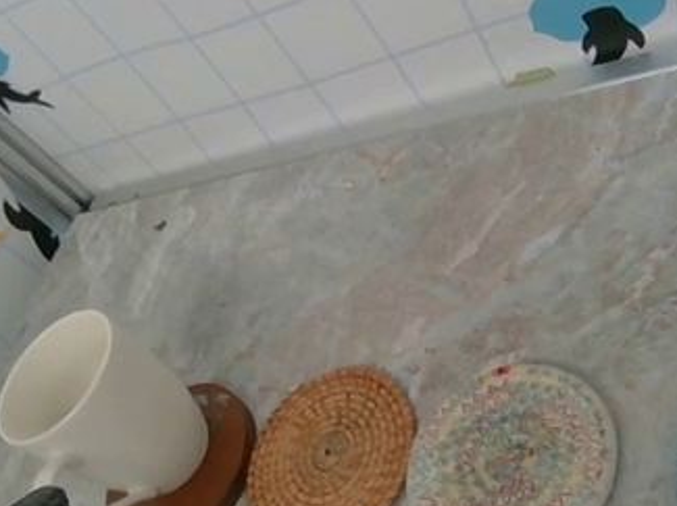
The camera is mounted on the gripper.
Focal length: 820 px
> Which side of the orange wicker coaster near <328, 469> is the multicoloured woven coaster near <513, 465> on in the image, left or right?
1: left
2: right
2
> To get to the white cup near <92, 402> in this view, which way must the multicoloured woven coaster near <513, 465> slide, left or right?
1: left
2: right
1
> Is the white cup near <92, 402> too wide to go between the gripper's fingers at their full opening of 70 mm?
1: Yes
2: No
1
